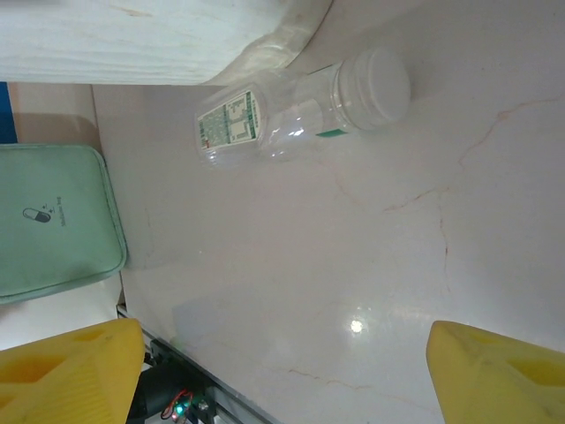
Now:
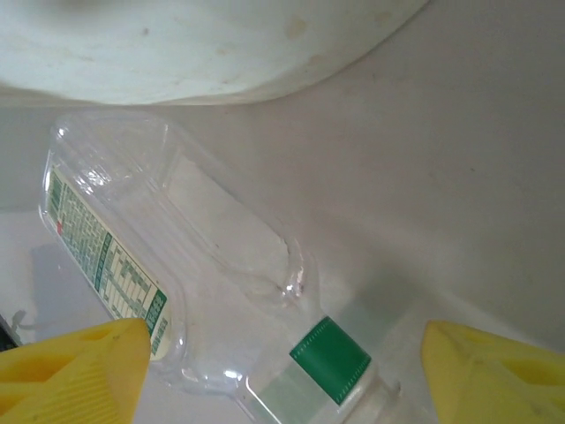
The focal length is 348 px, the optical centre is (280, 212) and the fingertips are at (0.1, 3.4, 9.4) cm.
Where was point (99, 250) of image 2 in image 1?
[223, 118]
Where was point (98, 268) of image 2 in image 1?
[226, 128]
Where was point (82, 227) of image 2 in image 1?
[215, 121]
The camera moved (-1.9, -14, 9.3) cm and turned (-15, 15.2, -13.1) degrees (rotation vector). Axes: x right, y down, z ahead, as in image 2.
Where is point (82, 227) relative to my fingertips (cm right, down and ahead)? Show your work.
Match in image 1: (215, 121)
Lens distortion: small
Corrected for the turn = (215, 121) rotated by (15, -15.2, 13.1) degrees = (137, -28)
Shift in y = -28 − 227 = -255 px
Pixels from centre = -28 − 212 = -240 px
Depth = (focal length × move down − pixels from centre × move ahead) ÷ shift = (348 × (-14) − (-240) × 9.3) ÷ (-255) = (-4872 − (-2232)) ÷ (-255) = -2640 ÷ (-255) = 10.4 cm
Right of the camera = (x − centre x) × depth ÷ focal length = (82 − 280) × 10.4 ÷ 348 = -5.9 cm
Down from the camera = (y − centre y) × depth ÷ focal length = (227 − 212) × 10.4 ÷ 348 = 0.4 cm
From the fingertips = (right, down, depth) − fingertips = (-5.9, 0.4, 10.4) − (0.1, 3.4, 9.4) = (-6.0, -3.0, 1.0) cm
If I closed now, would that point be between the fingertips? no
